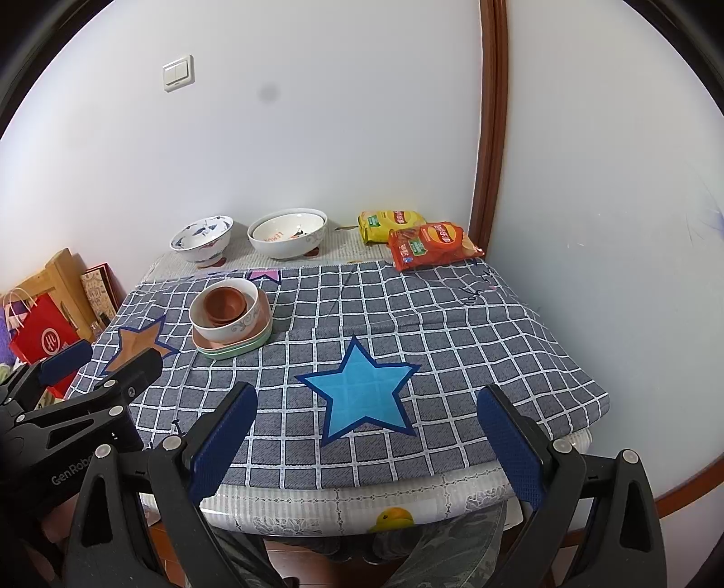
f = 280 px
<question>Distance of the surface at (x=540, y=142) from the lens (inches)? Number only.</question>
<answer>17.9</answer>
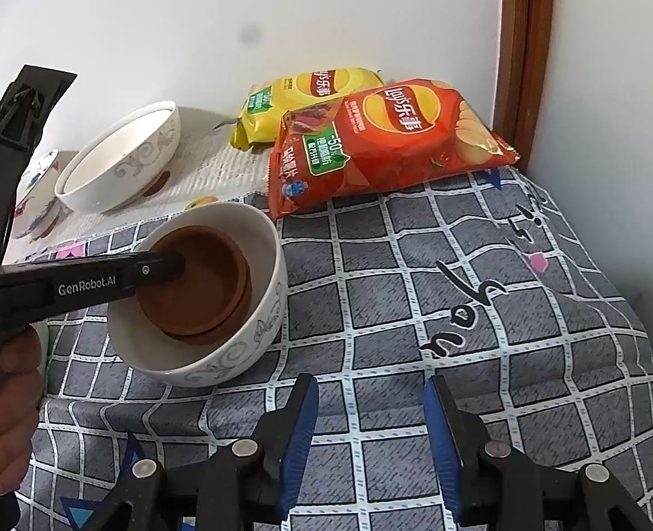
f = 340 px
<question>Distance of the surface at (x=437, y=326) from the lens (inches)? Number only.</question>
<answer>7.4</answer>
